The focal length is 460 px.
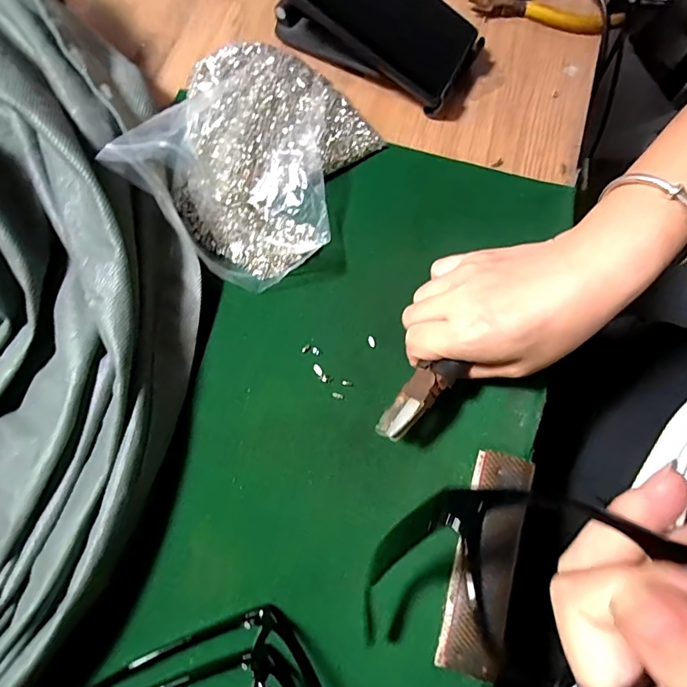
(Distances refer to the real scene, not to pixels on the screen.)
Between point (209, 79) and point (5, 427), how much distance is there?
26.1 centimetres

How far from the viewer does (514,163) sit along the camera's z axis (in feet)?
1.128

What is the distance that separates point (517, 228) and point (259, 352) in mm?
197

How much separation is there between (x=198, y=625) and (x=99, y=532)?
0.077 meters

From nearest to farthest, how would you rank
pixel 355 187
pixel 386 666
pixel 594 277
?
pixel 594 277, pixel 386 666, pixel 355 187

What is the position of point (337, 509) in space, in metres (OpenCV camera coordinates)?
(-0.004, 0.098, 0.275)

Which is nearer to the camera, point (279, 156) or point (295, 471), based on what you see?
point (295, 471)

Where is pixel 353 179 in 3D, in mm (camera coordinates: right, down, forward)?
(7, -120, 338)

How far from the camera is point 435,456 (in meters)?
0.284

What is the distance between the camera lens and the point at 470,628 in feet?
0.832

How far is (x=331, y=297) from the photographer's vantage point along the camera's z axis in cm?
31.4

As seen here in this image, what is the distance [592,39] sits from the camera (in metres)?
0.379

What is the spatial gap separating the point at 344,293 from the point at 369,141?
4.64 inches

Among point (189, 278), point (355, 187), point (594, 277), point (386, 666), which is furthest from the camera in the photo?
point (355, 187)

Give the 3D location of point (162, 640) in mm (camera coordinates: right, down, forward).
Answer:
(-101, 165, 259)

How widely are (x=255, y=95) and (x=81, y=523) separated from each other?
0.952ft

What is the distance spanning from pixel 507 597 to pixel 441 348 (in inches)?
5.78

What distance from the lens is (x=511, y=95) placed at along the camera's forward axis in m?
0.360

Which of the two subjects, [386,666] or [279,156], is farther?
[279,156]

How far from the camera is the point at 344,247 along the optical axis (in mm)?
324

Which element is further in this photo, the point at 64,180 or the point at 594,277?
the point at 64,180

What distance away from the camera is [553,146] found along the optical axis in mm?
347

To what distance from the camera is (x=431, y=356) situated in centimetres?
26.3
